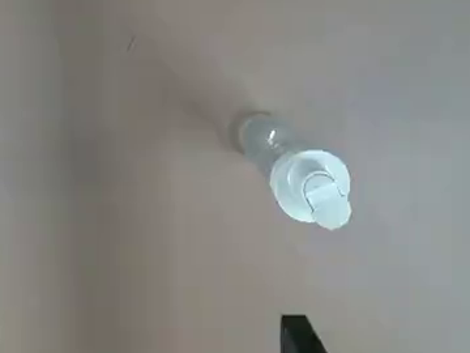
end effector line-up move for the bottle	Right: 11.4 centimeters / up: 0.2 centimeters
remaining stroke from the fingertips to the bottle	22.2 centimeters
